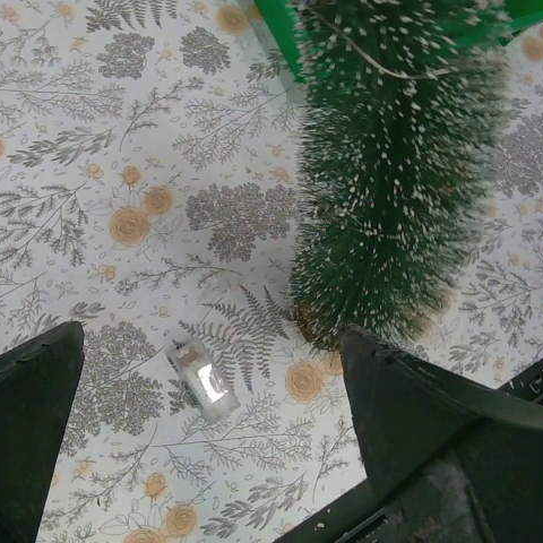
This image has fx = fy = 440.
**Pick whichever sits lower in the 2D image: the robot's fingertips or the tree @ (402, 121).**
The robot's fingertips

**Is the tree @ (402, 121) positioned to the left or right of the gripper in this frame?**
Right

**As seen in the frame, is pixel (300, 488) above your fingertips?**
No

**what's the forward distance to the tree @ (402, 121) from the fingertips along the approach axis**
0.110 m

